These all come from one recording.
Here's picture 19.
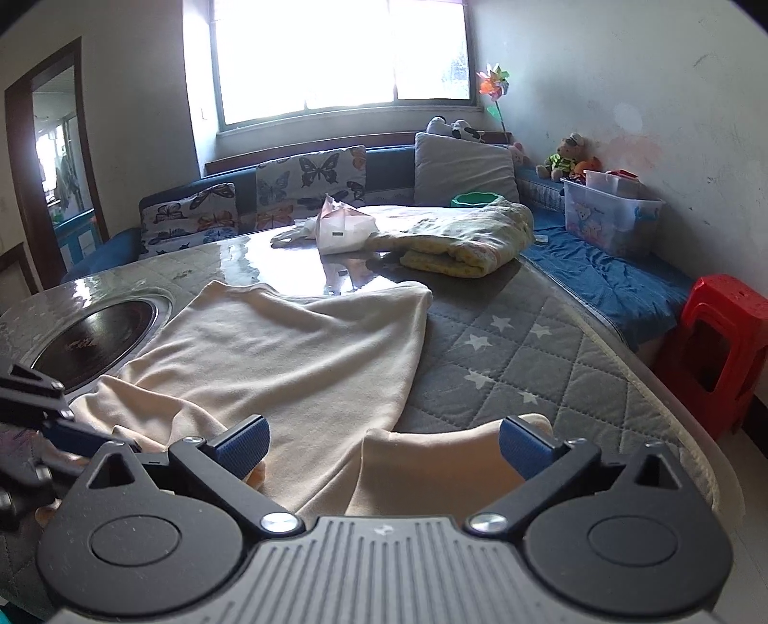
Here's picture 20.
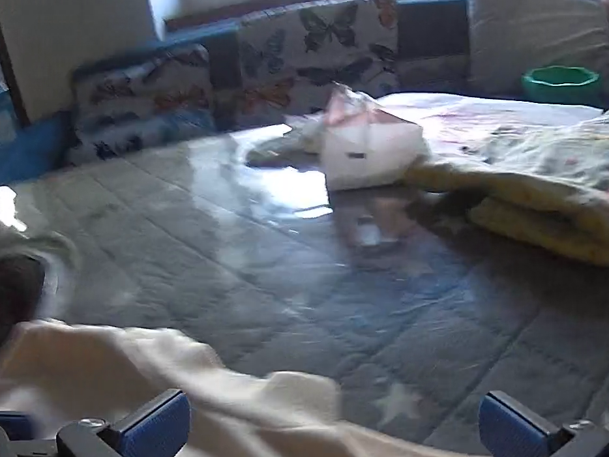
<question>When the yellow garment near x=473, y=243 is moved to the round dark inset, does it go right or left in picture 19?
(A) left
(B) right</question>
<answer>A</answer>
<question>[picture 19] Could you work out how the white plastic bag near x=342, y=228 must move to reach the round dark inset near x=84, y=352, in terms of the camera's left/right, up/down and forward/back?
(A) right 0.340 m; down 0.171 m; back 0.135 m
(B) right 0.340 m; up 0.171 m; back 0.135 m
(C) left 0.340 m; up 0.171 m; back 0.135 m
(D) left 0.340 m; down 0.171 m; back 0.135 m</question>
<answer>D</answer>
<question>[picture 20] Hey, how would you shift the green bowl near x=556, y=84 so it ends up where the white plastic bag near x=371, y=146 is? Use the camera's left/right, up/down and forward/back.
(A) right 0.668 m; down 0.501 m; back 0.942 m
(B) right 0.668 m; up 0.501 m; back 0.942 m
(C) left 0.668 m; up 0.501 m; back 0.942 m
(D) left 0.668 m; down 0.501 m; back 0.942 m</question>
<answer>D</answer>
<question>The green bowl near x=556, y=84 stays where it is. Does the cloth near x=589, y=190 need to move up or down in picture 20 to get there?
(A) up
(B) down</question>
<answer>A</answer>
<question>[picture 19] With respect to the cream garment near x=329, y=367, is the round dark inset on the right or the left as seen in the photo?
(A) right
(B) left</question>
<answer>B</answer>
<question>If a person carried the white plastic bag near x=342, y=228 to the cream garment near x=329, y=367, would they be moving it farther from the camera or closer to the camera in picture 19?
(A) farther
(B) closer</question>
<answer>B</answer>
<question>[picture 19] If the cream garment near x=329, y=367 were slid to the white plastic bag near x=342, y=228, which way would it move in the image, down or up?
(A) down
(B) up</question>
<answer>B</answer>
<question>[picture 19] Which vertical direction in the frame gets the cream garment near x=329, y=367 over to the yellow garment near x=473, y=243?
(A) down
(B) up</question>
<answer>B</answer>
